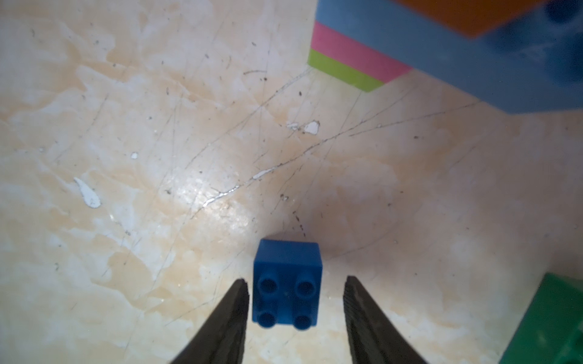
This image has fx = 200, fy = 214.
* **viewer distance to the dark blue brick:** 9.4 centimeters
* **the desk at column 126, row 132 camera range:** 9.9 centimeters
* **the dark blue brick - width:** 3.0 centimeters
